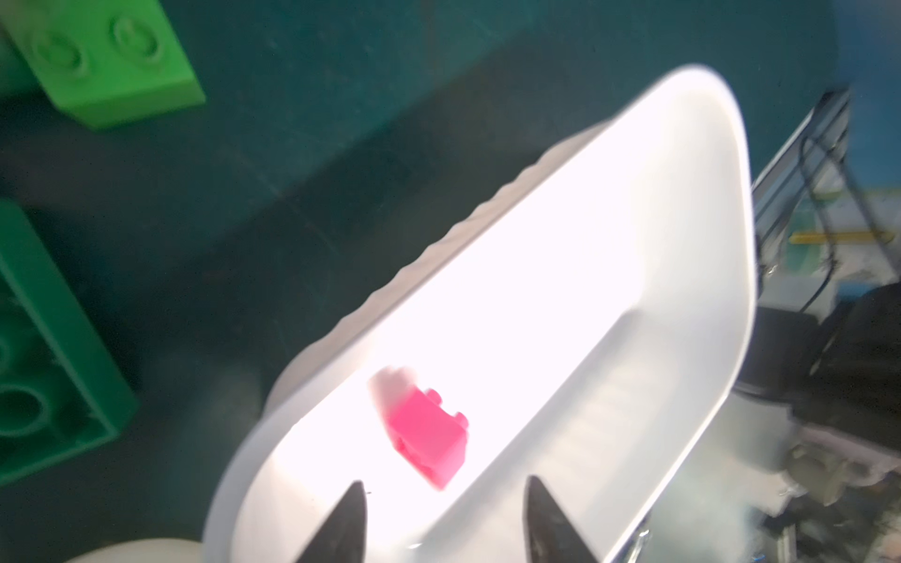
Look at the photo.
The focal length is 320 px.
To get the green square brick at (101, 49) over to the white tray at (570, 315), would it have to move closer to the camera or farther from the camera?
Farther.
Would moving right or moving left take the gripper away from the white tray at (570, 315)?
Left.
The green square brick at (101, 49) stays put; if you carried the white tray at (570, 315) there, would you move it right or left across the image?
Left.
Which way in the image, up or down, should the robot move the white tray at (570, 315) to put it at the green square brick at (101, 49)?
Up.
